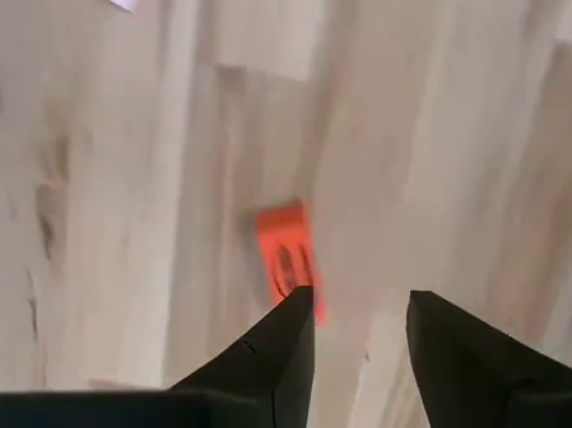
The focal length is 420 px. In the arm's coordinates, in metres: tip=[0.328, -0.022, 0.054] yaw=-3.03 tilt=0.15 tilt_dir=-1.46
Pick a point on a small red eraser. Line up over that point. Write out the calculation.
Small red eraser: pixel (291, 260)
Spot straight below the gripper: (351, 245)
Error right in the picture ≈ -0.025 m
Error up in the picture ≈ -0.005 m
Picture right, in the arm's axes = (cos(yaw), sin(yaw)) = (cos(-3.03), sin(-3.03)) = (-0.994, -0.111)
Picture up, in the arm's axes = (-sin(yaw), cos(yaw)) = (0.111, -0.994)
Move = error right × picture right + error up × picture up = -0.025 × (-0.994, -0.111) + (-0.005) × (0.111, -0.994) = (0.024, 0.008) m
Target = tip + move = (0.328, -0.022) + (0.024, 0.008) = (0.352, -0.014) m
Distance to move = √(0.024² + 0.008²) = 0.025 m
Lined up to begin with (within 0.02 m)? 0.025 ≥ 0.02, so no
